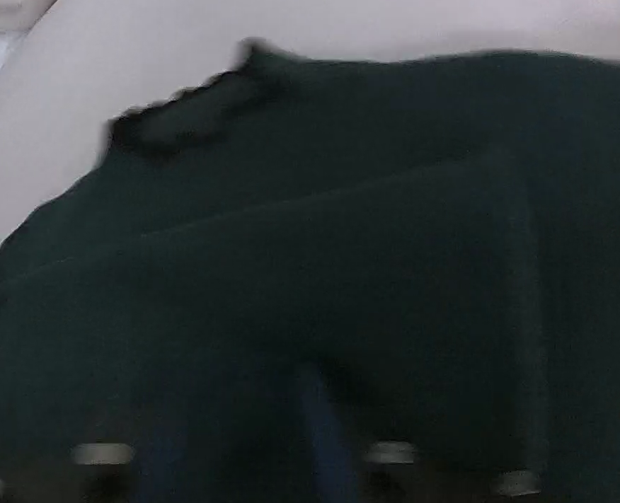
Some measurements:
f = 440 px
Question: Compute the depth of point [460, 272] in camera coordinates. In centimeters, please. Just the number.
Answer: 11.1

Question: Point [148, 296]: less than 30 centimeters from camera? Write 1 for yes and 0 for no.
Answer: 1

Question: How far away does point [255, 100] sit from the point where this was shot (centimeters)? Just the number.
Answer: 17.8

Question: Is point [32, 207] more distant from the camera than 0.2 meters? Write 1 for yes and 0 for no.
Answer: 1

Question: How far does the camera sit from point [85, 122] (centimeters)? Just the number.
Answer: 31.2

